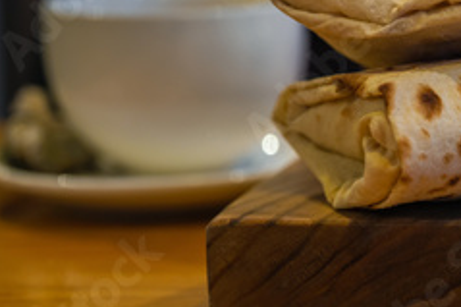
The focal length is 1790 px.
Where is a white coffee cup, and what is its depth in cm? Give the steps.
Position in the image: (170, 70)
Opposite edges: (45, 56), (299, 78)
Size in the image = √((299 - 45)² + (78 - 56)²) = 255 px
Actual size ≈ 11.2 cm
Distance from the camera = focal length × actual size / size in the image = 1790 × 11.2 / 255 = 78.6 cm
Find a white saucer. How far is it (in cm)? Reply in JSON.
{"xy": [139, 184], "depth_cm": 75.2}
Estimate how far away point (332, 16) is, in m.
0.618
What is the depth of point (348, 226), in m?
0.608
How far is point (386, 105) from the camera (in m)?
0.607
